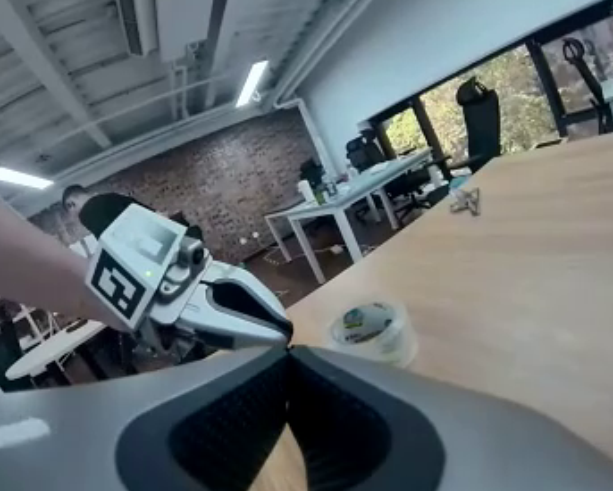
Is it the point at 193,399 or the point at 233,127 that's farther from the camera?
The point at 233,127.

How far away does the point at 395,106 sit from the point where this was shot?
3.06 m.

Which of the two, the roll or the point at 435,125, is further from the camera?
The point at 435,125.

